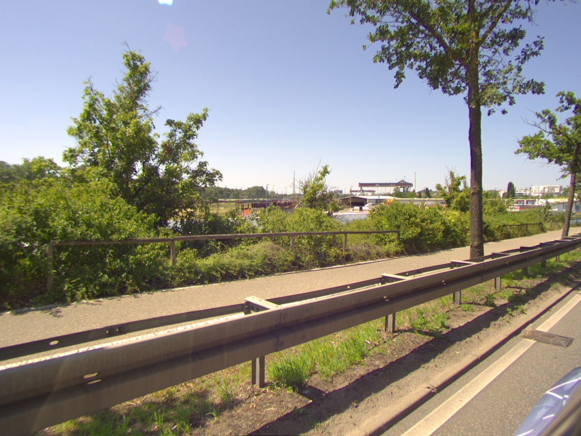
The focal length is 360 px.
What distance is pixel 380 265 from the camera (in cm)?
942

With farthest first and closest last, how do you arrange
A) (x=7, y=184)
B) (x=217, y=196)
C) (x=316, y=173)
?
1. (x=316, y=173)
2. (x=217, y=196)
3. (x=7, y=184)

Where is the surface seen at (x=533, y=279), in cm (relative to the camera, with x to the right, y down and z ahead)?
(493, 121, 766)

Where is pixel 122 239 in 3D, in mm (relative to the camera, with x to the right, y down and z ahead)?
(-2728, 337, 5684)

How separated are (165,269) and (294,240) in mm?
3172

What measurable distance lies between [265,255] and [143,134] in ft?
14.8

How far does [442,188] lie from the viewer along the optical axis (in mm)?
26190

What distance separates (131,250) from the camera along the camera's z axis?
19.6 feet

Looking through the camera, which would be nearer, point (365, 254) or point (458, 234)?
point (365, 254)

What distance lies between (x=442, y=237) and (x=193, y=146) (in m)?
9.56

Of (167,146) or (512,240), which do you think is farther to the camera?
(512,240)

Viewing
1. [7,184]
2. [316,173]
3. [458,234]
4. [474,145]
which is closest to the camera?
[7,184]

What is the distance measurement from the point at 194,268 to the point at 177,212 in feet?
7.94

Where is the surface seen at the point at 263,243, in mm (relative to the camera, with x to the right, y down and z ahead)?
(-629, 567, 8236)

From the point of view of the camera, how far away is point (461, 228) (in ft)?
52.2

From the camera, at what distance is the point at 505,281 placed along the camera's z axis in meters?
7.43

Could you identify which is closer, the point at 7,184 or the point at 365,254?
the point at 7,184

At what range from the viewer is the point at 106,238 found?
18.2ft

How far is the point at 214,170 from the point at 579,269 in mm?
9384

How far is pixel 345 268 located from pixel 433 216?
7131 mm

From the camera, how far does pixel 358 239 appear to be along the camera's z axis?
1134 centimetres

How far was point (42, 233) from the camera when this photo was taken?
5151mm

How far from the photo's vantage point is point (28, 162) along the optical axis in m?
8.51
